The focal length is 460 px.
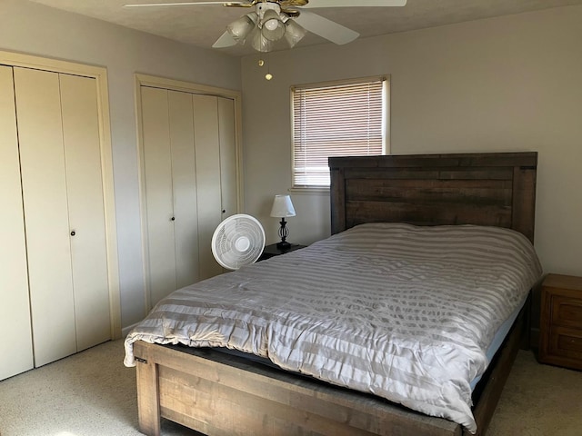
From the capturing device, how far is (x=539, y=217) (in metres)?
3.36

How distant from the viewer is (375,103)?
399 centimetres

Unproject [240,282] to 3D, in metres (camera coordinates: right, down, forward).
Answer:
(-0.29, 0.36, 2.62)

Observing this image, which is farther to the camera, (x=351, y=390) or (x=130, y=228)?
(x=130, y=228)

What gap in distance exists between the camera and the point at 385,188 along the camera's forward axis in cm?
384

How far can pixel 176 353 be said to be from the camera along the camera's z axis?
2.18 meters

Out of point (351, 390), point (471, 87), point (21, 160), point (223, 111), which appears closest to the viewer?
point (351, 390)

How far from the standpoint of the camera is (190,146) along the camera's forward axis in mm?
4191

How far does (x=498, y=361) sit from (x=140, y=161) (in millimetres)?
2928

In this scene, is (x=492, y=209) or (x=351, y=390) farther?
(x=492, y=209)

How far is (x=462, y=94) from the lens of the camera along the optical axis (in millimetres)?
3576

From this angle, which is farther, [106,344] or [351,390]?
[106,344]

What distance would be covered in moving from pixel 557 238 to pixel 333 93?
86.2 inches

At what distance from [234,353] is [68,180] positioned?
196 cm

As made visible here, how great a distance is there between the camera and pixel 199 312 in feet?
7.23

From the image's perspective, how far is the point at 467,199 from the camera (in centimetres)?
348

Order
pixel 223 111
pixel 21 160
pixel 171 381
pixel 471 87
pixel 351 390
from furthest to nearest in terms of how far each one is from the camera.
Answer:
pixel 223 111 > pixel 471 87 > pixel 21 160 > pixel 171 381 > pixel 351 390

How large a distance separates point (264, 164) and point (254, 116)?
50 centimetres

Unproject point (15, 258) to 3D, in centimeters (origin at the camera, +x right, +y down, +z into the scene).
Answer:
(-179, 26, 299)

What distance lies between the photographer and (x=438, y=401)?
1.58 m

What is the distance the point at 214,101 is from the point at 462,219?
251 cm

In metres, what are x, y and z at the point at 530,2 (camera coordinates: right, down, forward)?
(1.61, -1.45, 3.08)

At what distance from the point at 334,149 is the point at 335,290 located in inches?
83.0
